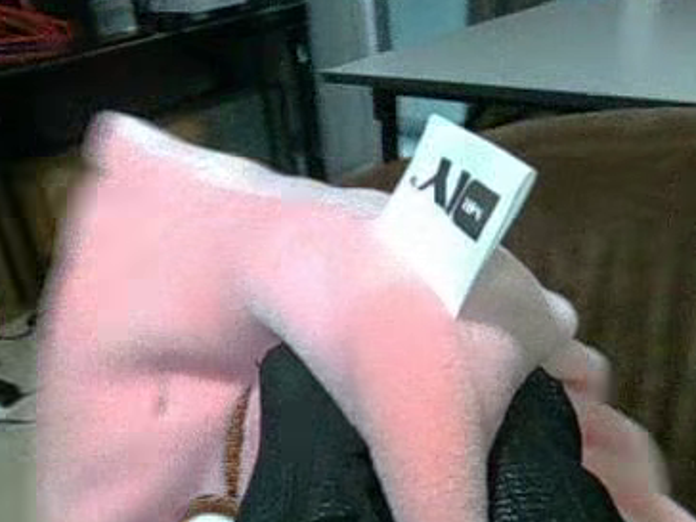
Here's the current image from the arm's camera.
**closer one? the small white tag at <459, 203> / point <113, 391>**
the small white tag at <459, 203>

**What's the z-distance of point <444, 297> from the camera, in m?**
0.070 meters

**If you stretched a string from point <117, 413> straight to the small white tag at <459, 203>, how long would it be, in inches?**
2.9 inches

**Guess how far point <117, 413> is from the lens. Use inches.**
4.7 inches

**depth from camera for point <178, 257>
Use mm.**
118 millimeters

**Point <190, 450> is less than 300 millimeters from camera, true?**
yes

